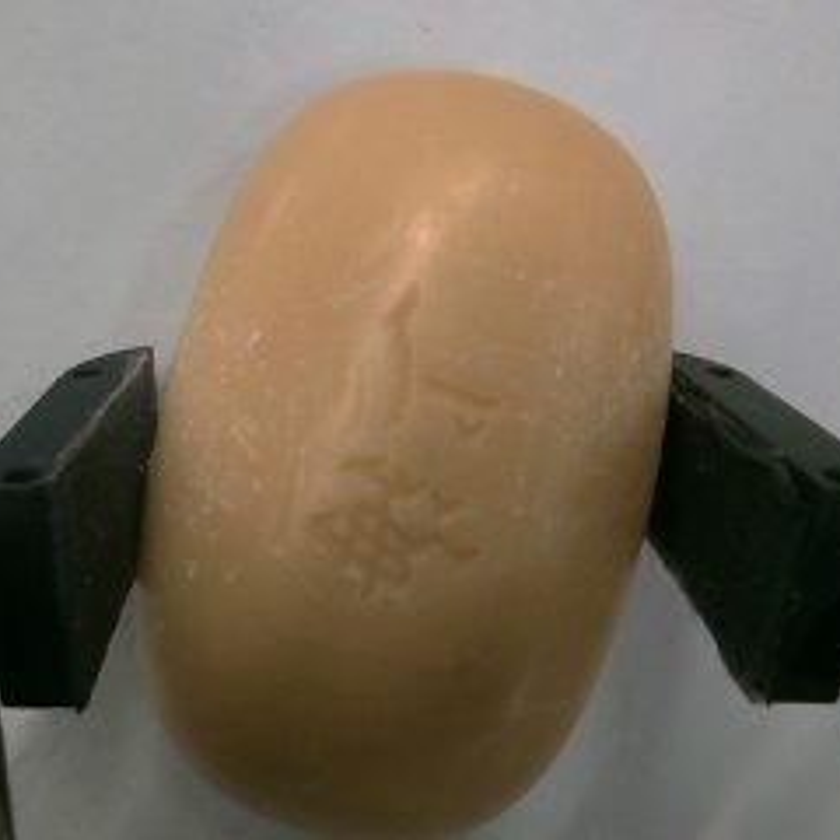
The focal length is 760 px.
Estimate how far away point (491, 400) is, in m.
0.08
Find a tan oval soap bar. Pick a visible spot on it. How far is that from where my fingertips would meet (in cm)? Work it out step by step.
Where the fingertips would meet: at (380, 387), depth ≈ 10.8 cm
Tan oval soap bar: at (414, 404), depth ≈ 7.6 cm
Ahead = object depth - fingertip depth = 7.6 - 10.8 = -3.2 cm
Right of the fingertips ≈ 0.2 cm
Down from the fingertips ≈ 0.3 cm
Straight-line distance = √(ahead² + right² + down²) = √((-3.2)² + 0.2² + 0.3²) = 3.2 cm
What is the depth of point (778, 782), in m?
0.11
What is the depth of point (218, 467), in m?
0.08
